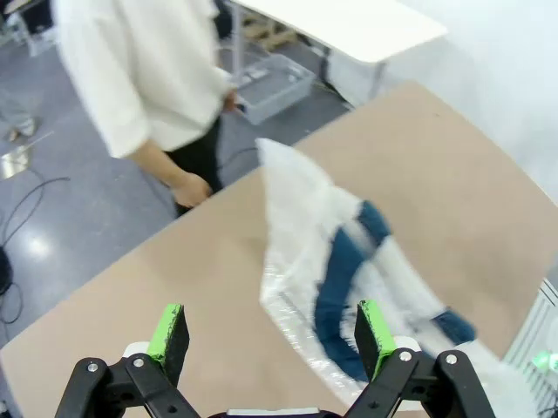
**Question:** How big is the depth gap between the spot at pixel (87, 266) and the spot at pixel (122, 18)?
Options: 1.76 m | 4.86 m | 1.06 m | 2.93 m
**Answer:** 1.06 m

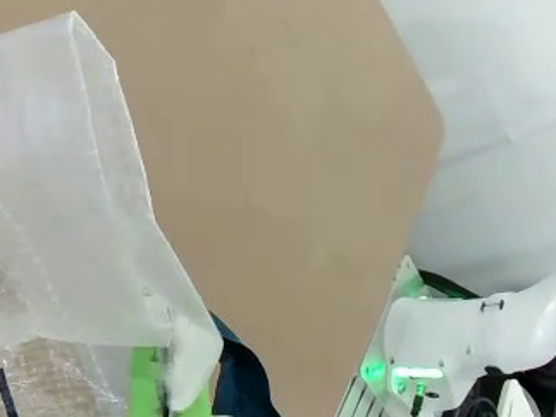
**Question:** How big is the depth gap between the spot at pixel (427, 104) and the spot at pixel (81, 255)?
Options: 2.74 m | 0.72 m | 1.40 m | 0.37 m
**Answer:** 0.72 m

